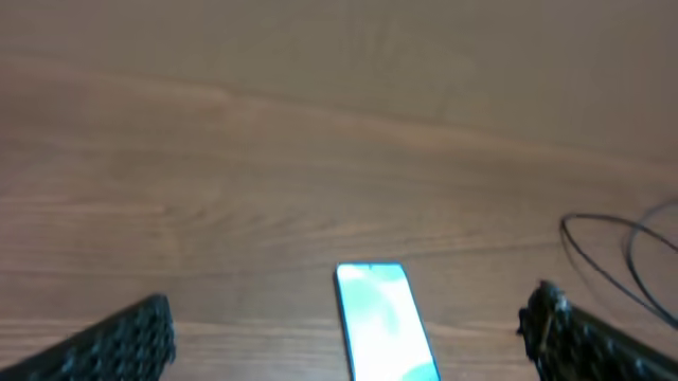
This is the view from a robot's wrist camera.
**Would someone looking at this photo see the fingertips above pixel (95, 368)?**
Yes.

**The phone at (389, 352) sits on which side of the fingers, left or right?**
From what I can see, right.

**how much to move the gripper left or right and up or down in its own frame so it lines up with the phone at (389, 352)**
The gripper should go 1.7 inches to the right and 7.2 inches down.

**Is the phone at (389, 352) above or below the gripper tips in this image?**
The phone at (389, 352) appears below the gripper tips in the image.

